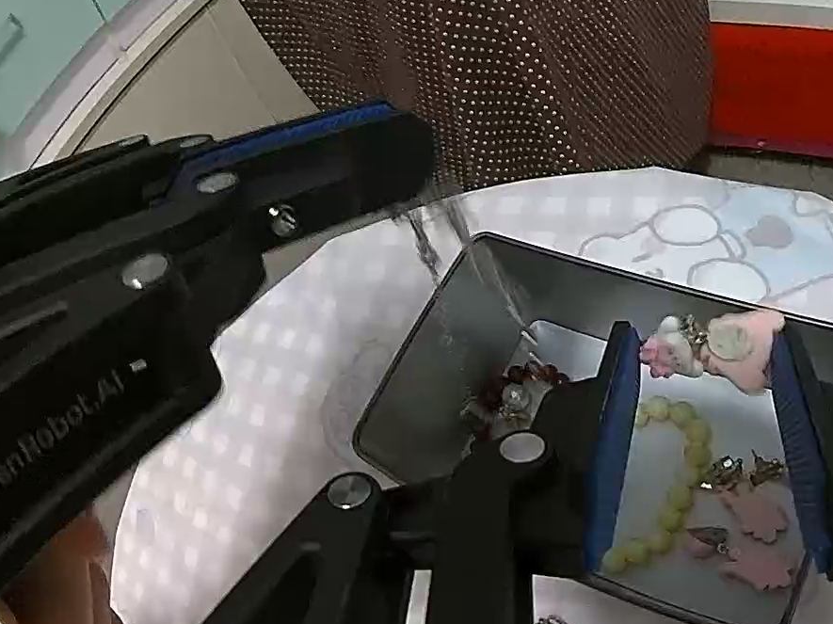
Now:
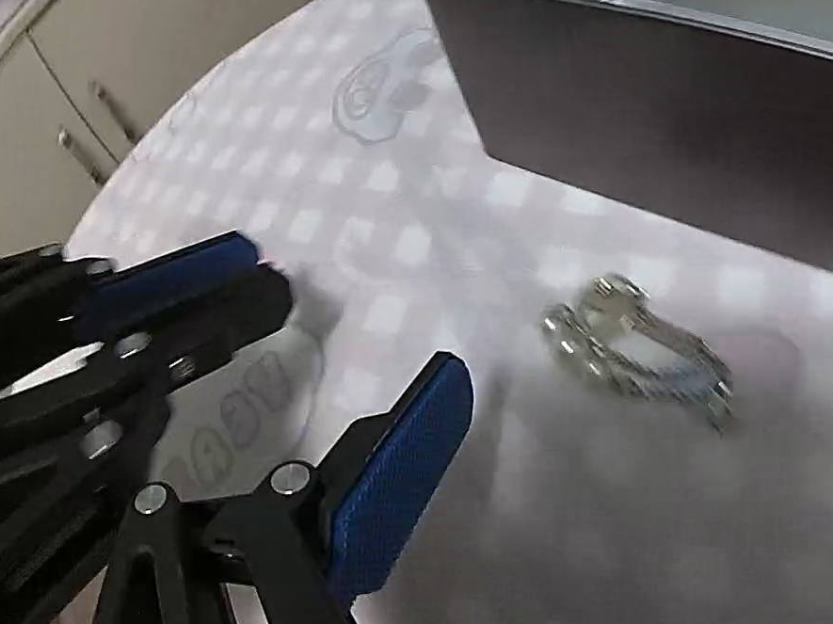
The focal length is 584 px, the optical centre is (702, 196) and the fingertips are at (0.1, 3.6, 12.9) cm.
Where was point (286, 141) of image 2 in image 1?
[291, 450]
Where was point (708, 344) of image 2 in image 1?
out of view
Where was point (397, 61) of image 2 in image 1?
[362, 381]
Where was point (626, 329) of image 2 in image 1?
out of view
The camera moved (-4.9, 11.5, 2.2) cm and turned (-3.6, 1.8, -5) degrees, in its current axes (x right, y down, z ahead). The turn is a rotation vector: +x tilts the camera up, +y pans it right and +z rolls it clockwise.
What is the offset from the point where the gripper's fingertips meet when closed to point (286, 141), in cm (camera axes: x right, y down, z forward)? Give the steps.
In image 1: (291, 450)
Lens distortion: too large to triangulate
Depth by eye ≈ 18.8 cm
Right of the camera ≈ -16.5 cm
Down from the camera ≈ -2.2 cm
From the fingertips = (right, down, depth) − fingertips = (-16.5, -2.2, 18.8) − (0.1, 3.6, 12.9) = (-16.6, -5.8, 5.9) cm
Between the fingers? no
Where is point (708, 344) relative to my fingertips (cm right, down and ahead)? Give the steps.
In image 1: out of view, so can't triangulate
Depth by eye ≈ 13.9 cm
Right of the camera = (x − centre x) × depth ÷ focal length = (708 − 702) × 13.9 ÷ 584 = 0.1 cm
Down from the camera = (y − centre y) × depth ÷ focal length = (344 − 196) × 13.9 ÷ 584 = 3.5 cm
From the fingertips = (right, down, depth) − fingertips = (0.1, 3.5, 13.9) − (0.1, 3.6, 12.9) = (0.0, -0.1, 1.0) cm
Between the fingers? maybe
